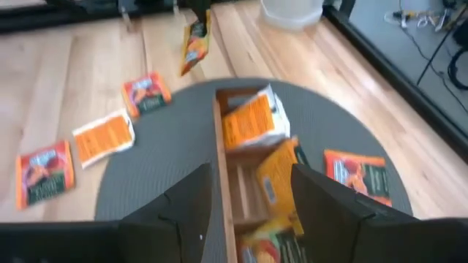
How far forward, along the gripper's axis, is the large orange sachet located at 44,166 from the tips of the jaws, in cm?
17.1 centimeters
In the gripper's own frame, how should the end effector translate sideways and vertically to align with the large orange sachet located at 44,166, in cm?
left: 25.1 centimeters, then down: 9.1 centimeters
